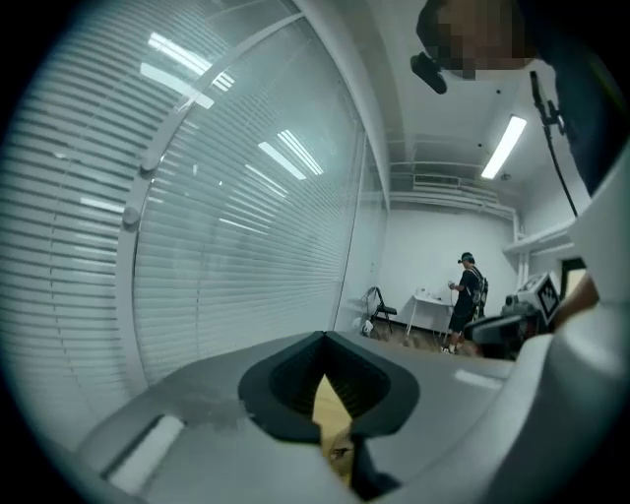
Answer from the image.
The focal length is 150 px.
Which one is closer up, the point at x=387, y=261 or the point at x=277, y=220?
Answer:
The point at x=277, y=220.
What is the direct line distance between the point at x=350, y=253 and the point at x=387, y=261? Give it in m.
Answer:
2.22m.
Compute the depth of the point at x=413, y=150 in camera coordinates. Give it in m.
Answer:
2.07m.
What's the distance to the point at x=402, y=301 from the camera position? Give it in m.
Answer:
2.82m.
Please report the distance between the lens and the point at x=416, y=194. Give it in m.
Answer:
2.49m.
